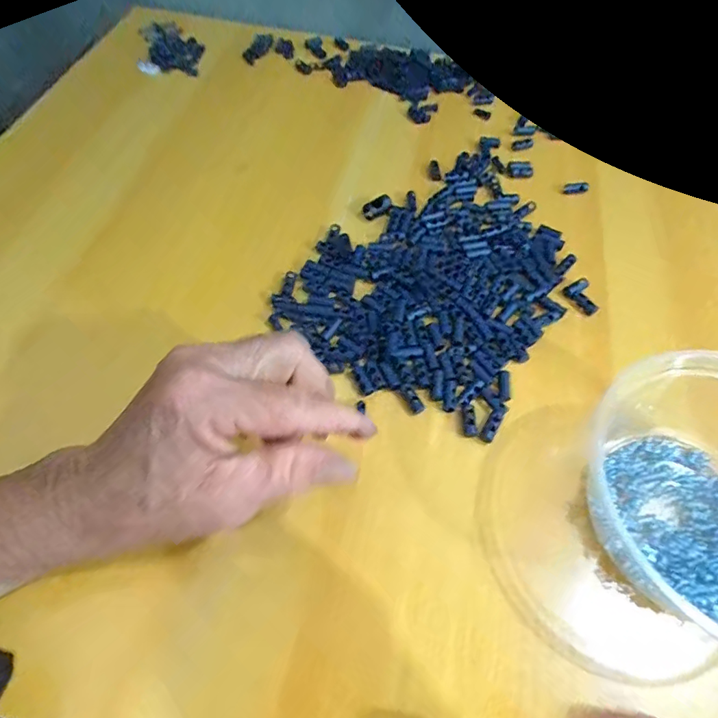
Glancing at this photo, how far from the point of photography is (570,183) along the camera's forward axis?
39.0 centimetres

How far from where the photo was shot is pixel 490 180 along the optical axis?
38.9cm

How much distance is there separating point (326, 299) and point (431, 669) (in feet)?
0.69

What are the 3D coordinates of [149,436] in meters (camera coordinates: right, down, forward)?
(-0.081, 0.030, 0.185)

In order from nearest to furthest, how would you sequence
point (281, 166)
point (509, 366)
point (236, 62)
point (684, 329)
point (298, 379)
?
point (298, 379) → point (509, 366) → point (684, 329) → point (281, 166) → point (236, 62)

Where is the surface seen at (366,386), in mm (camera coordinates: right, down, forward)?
(4, 16, 284)

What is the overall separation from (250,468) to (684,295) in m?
0.33

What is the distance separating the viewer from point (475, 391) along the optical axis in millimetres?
287

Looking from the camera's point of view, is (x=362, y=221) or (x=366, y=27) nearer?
(x=362, y=221)

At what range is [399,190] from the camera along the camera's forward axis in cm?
37.8

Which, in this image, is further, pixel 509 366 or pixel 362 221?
pixel 362 221

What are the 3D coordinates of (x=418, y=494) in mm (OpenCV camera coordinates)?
(32, 71, 253)

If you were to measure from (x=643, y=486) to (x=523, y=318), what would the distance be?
0.393 feet

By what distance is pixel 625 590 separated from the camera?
0.773 ft

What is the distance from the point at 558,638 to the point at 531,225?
273 millimetres

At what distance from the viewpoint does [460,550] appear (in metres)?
0.24

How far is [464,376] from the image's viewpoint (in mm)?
292

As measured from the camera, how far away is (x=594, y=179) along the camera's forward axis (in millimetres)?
400

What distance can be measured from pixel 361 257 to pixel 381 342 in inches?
2.87

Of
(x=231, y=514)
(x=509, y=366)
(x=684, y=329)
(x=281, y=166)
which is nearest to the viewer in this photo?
(x=231, y=514)

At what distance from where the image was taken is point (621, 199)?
0.39 meters

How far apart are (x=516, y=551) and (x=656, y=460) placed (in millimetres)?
96

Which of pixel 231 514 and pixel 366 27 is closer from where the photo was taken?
pixel 231 514
